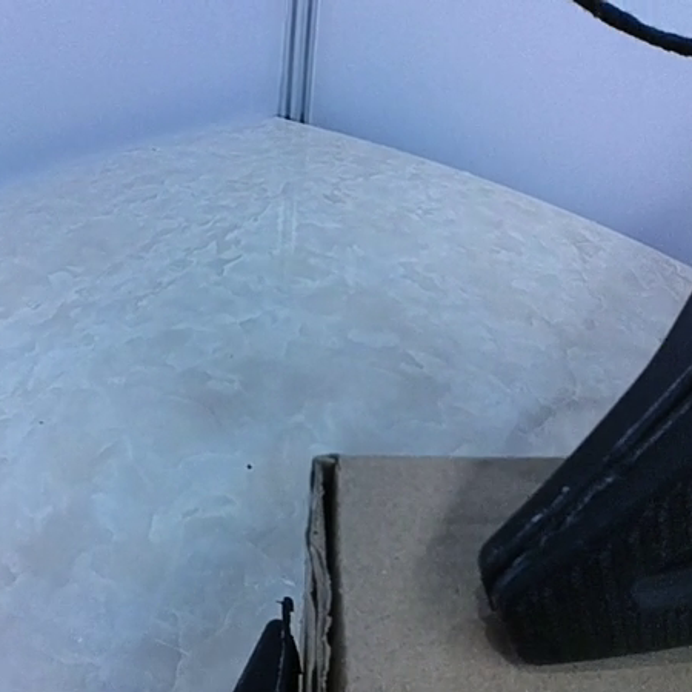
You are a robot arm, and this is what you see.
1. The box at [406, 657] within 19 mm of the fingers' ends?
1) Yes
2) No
2
